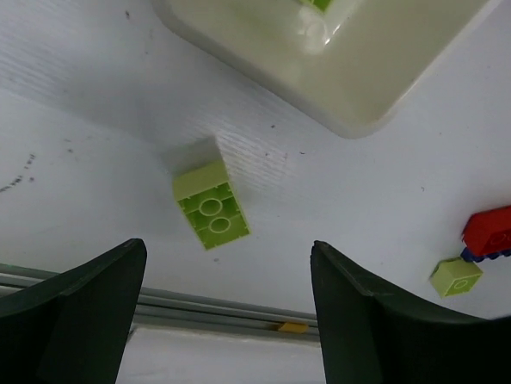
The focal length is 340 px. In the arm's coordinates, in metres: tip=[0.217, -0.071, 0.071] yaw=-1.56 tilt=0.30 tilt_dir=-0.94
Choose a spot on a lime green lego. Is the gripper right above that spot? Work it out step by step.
Lime green lego: at (204, 194)
Where the gripper would land: (205, 187)
Gap right in the picture: about -0.001 m
Gap up in the picture: about -0.005 m
Picture right, in the arm's axes = (cos(yaw), sin(yaw)) = (cos(-1.56), sin(-1.56)) = (0.011, -1.000)
Picture up, in the arm's axes = (-sin(yaw), cos(yaw)) = (1.000, 0.011)
Move = gap right * picture right + gap up * picture up = -0.001 * (0.011, -1.000) + (-0.005) * (1.000, 0.011) = (-0.005, 0.001) m
New position = tip + move = (0.217, -0.071) + (-0.005, 0.001) = (0.212, -0.070) m
Length of the move = sqrt((-0.005)^2 + 0.001^2) = 0.005 m
Lined up (within 0.02 m)? 0.005 < 0.02, so yes
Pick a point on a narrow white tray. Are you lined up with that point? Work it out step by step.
Narrow white tray: at (347, 77)
Where the gripper would land: (205, 187)
Gap right in the picture: about 0.062 m
Gap up in the picture: about 0.059 m
Picture right, in the arm's axes = (cos(yaw), sin(yaw)) = (cos(-1.56), sin(-1.56)) = (0.011, -1.000)
Picture up, in the arm's axes = (-sin(yaw), cos(yaw)) = (1.000, 0.011)
Move = gap right * picture right + gap up * picture up = 0.062 * (0.011, -1.000) + 0.059 * (1.000, 0.011) = (0.060, -0.061) m
New position = tip + move = (0.217, -0.071) + (0.060, -0.061) = (0.277, -0.132) m
Length of the move = sqrt(0.060^2 + (-0.061)^2) = 0.086 m
Lined up (within 0.02 m)? 0.086 >= 0.02, so no
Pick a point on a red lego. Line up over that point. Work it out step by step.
Red lego: at (487, 232)
Where the gripper would land: (205, 187)
Gap right in the picture: about 0.229 m
Gap up in the picture: about -0.083 m
Picture right, in the arm's axes = (cos(yaw), sin(yaw)) = (cos(-1.56), sin(-1.56)) = (0.011, -1.000)
Picture up, in the arm's axes = (-sin(yaw), cos(yaw)) = (1.000, 0.011)
Move = gap right * picture right + gap up * picture up = 0.229 * (0.011, -1.000) + (-0.083) * (1.000, 0.011) = (-0.080, -0.230) m
New position = tip + move = (0.217, -0.071) + (-0.080, -0.230) = (0.137, -0.301) m
Length of the move = sqrt((-0.080)^2 + (-0.230)^2) = 0.244 m
Already lined up (within 0.02 m)? 0.244 >= 0.02, so no
